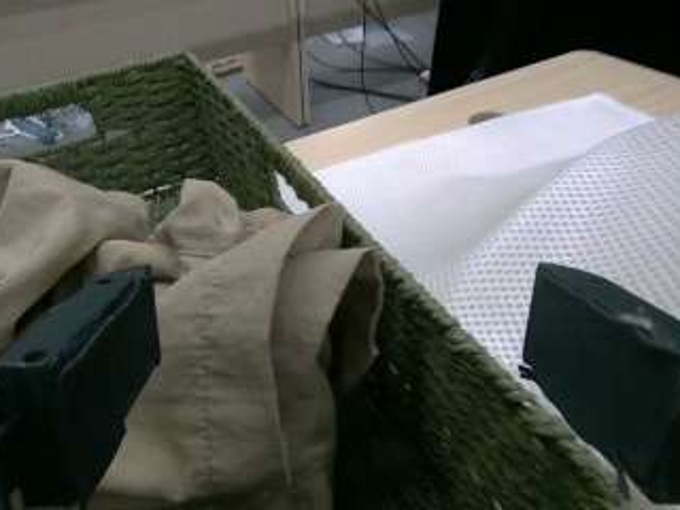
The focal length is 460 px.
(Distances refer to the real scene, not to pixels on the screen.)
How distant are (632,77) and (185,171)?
530 millimetres

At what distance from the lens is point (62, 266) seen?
18.6cm

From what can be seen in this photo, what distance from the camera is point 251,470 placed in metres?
0.130

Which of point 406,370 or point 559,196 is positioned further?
point 559,196

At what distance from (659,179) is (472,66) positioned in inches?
51.91

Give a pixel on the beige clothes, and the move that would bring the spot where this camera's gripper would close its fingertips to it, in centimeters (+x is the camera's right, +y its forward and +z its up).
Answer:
[217,319], offset (-3.6, 1.6, -1.1)

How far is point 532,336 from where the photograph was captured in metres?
0.093

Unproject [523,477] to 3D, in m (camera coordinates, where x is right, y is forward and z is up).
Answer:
(0.055, 0.142, -0.067)

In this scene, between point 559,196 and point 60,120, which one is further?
point 60,120

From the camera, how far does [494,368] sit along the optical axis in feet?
0.466

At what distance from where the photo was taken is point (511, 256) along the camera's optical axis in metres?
0.248

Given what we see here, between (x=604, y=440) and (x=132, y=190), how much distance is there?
37.9 cm

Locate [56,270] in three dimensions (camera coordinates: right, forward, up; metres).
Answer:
(-0.119, 0.184, -0.007)

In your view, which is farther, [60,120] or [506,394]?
[60,120]

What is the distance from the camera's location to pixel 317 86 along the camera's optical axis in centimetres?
189.2

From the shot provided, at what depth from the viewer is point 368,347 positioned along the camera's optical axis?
0.560 ft

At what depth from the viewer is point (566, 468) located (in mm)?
125

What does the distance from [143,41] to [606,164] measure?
4.461 ft
